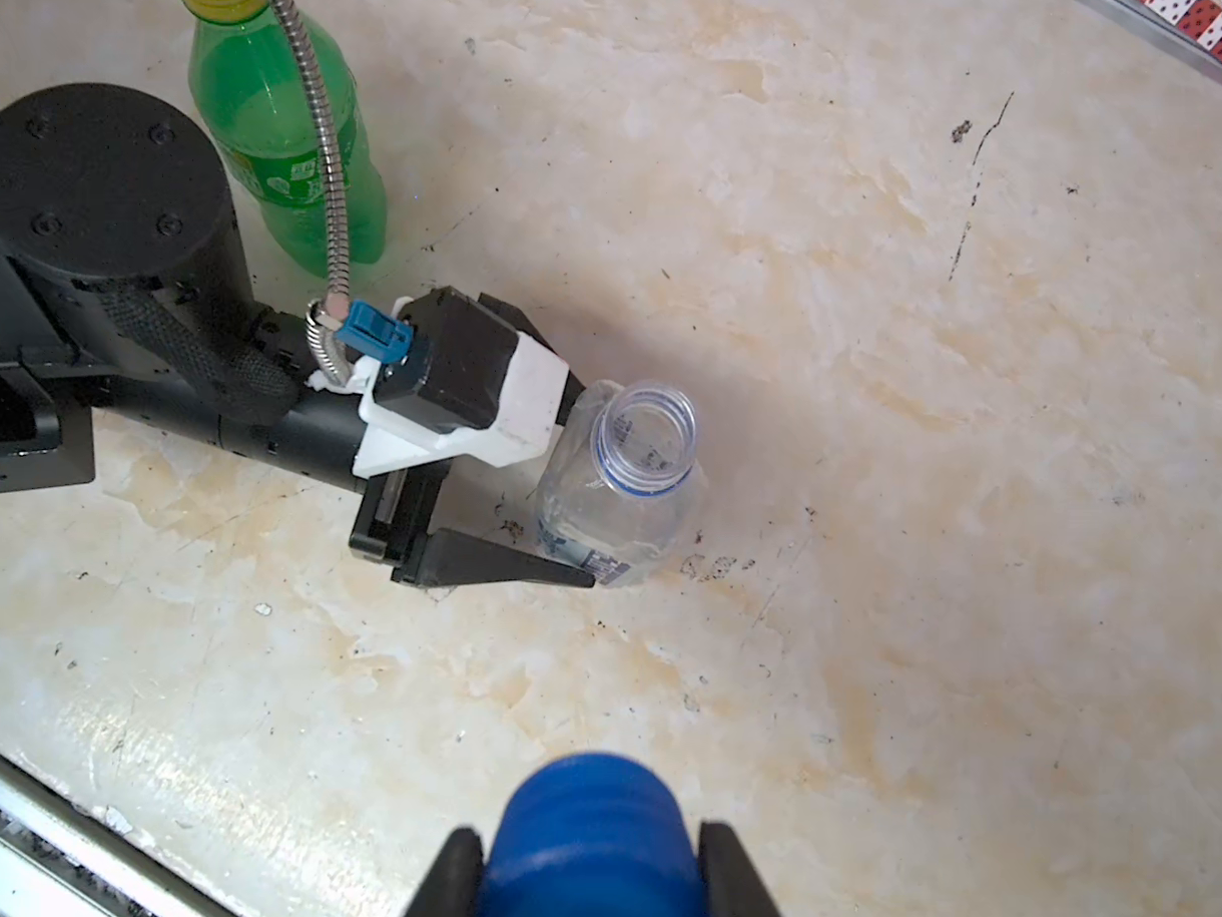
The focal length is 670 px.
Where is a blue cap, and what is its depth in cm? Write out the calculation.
Pixel: (596, 892)
Edge pixels: (481, 892), (703, 892)
Apparent span = 703 − 481 = 222 px
Physical span ≈ 2.7 cm
Distance = focal length × physical span ÷ apparent span = 670 × 2.7 ÷ 222 = 8.1 cm
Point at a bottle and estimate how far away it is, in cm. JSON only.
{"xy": [241, 73], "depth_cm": 25.4}
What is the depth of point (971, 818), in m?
0.342
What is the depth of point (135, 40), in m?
0.391
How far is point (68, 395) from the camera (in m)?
0.221
